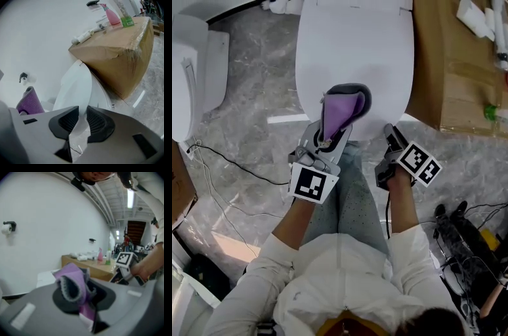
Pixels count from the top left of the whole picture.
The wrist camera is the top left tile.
### Please tell me the depth of the point at <63, 56> as seen from the camera. In millimetres, please. Format: JSON
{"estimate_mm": 676}

### Depth to the point at <74, 70>, please. In millimetres, please. Format: JSON
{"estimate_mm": 531}

### In this picture, how far from the camera is the point at <64, 50>? In millimetres, please. Format: JSON
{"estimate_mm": 640}

### Tell me the distance from the camera to the point at <81, 49>. In millimetres, please. Format: JSON
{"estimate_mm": 272}

### The point at <56, 63> is less than 320 millimeters from camera, true? Format: JSON
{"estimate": false}

### I need to know: is the point at <65, 43> nearer the camera than the point at <115, 47> is? Format: JSON
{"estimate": false}

### The point at <64, 50> from the point at <81, 49>, distance? In millimetres, please. Format: JSON
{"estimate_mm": 523}

